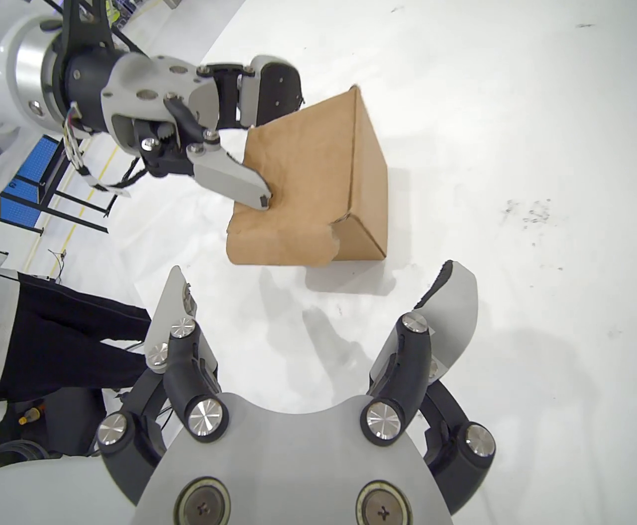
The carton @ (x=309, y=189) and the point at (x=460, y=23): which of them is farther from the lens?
The more distant is the point at (x=460, y=23).
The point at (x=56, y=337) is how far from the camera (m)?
The depth is 0.579 m.
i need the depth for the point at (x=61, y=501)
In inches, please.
7.6 in from the camera.
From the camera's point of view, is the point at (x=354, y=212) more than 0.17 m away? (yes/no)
no
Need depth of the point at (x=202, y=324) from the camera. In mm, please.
I'd say 255 mm.
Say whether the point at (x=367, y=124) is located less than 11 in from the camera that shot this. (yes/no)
yes
